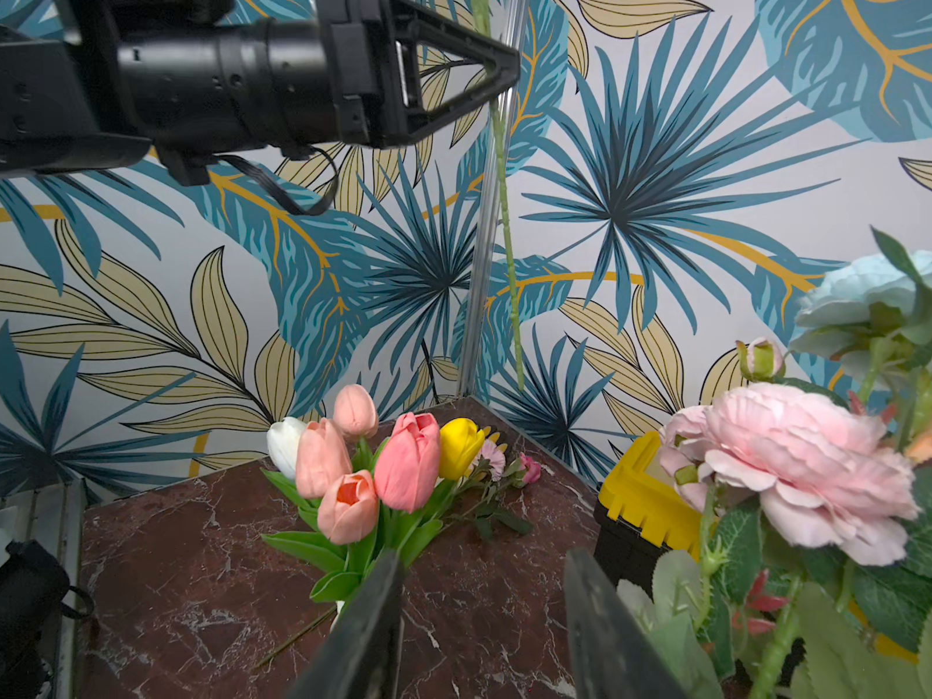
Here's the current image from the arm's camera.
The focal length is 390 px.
Should someone behind the camera, looking the same way, grab the pink peony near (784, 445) with their right or left hand to avoid reaching across their body?
Right

Would the NumPy slice img[:, img.shape[1] // 2:] include the pink peony?
Yes

